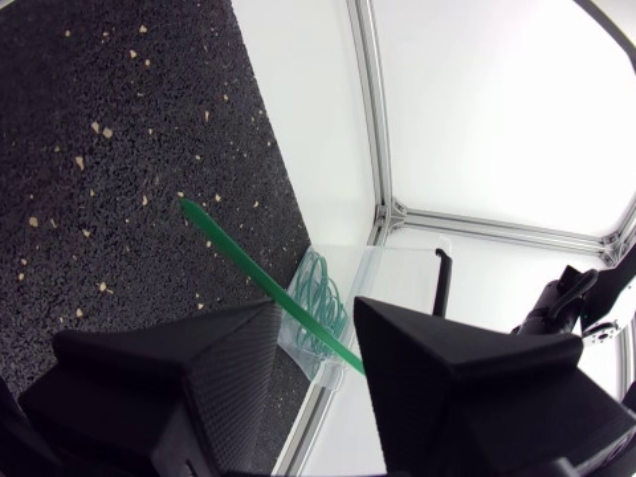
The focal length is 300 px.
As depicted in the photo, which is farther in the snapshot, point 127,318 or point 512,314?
point 512,314

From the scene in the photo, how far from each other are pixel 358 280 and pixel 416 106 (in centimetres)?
44.2

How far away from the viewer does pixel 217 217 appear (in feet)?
0.74

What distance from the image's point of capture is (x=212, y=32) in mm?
173

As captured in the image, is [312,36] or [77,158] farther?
[312,36]

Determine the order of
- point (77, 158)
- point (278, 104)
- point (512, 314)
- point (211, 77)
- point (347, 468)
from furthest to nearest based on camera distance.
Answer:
point (512, 314)
point (347, 468)
point (278, 104)
point (211, 77)
point (77, 158)

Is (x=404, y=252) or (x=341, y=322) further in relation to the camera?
(x=404, y=252)

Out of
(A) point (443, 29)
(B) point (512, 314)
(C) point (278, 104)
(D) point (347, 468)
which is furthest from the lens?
(B) point (512, 314)

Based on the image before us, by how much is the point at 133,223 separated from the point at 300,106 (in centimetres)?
24.8

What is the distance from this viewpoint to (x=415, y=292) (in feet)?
0.97

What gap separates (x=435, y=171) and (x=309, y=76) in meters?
0.47

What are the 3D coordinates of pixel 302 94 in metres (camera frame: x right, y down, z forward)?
(-0.019, -0.172, 0.333)

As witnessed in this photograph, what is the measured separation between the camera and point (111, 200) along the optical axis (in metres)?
0.14

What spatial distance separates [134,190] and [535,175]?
0.77 meters

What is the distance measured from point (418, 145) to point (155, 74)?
24.46 inches

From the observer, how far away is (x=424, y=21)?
0.43 m

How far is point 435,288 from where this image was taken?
0.938 ft

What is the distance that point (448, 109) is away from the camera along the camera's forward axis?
55.4 centimetres

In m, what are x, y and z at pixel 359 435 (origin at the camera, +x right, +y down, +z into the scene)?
(0.084, 0.405, 0.519)

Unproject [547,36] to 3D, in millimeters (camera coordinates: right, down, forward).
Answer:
(425, -366, 334)

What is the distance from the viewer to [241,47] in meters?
0.21

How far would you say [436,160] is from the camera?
0.67m

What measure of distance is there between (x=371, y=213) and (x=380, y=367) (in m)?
0.71
